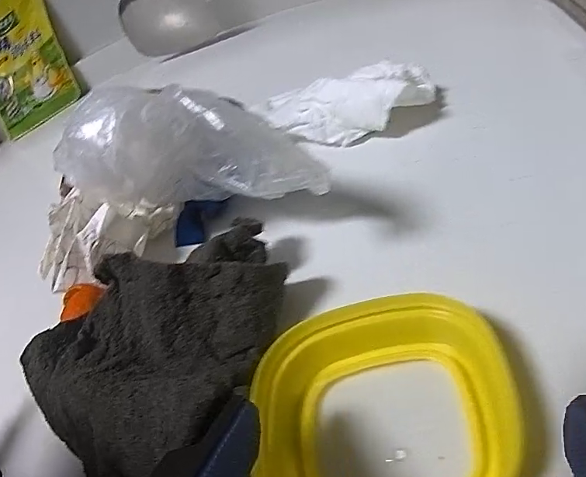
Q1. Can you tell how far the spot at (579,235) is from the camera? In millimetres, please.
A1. ~151 millimetres

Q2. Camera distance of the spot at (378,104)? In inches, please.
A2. ~8.6 inches

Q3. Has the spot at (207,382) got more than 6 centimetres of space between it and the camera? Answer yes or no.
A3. yes

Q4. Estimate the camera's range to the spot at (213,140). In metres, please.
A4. ~0.158 metres

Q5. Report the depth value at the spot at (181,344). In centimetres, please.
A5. ~14.5 centimetres

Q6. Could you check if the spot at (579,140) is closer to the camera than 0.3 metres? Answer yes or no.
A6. yes

